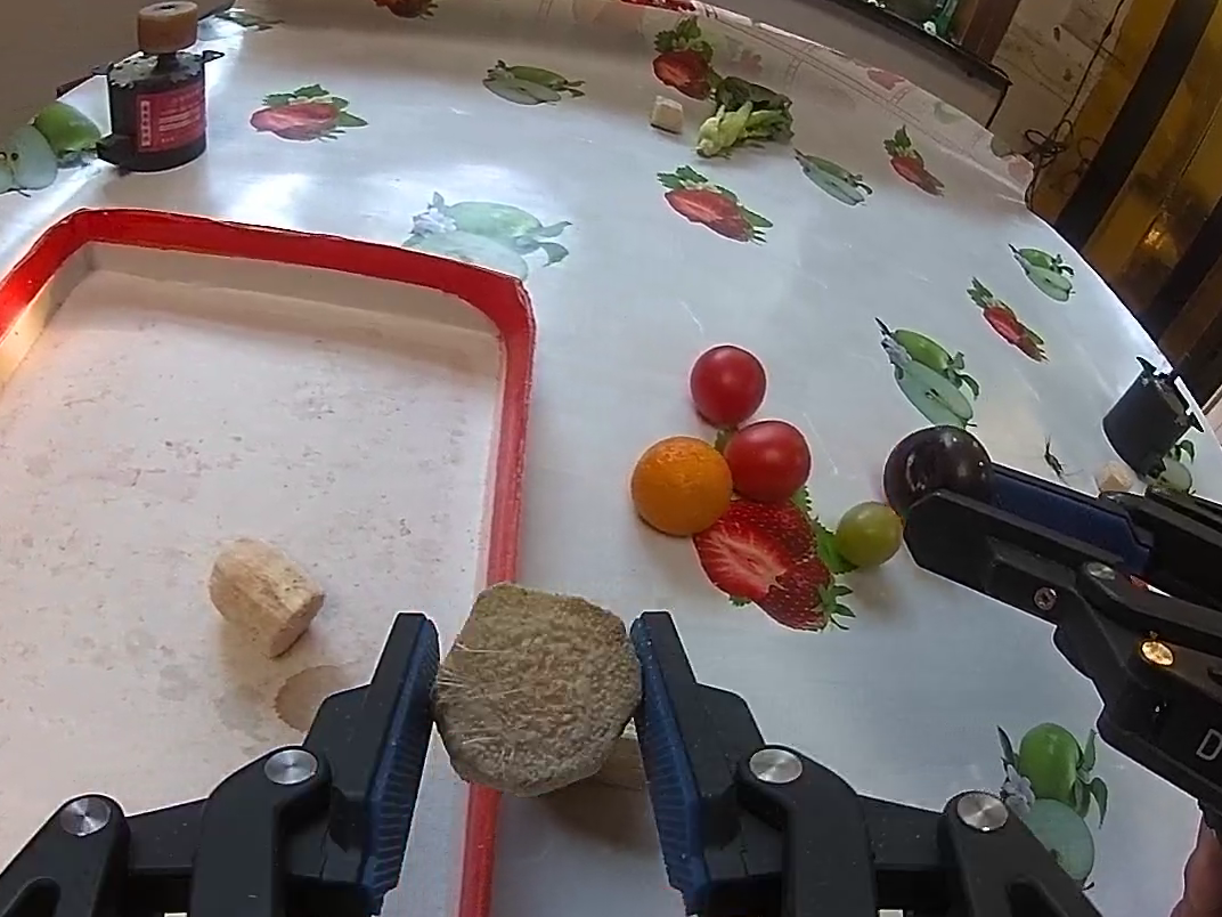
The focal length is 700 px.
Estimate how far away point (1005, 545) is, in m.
0.127
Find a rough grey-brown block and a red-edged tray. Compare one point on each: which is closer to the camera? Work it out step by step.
Rough grey-brown block: at (537, 687), depth: about 10.1 cm
Red-edged tray: at (519, 412), depth: about 23.2 cm
Compare the depths: 10.1 < 23.2
Closer: rough grey-brown block
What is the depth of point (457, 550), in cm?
21.9
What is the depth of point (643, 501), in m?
0.236
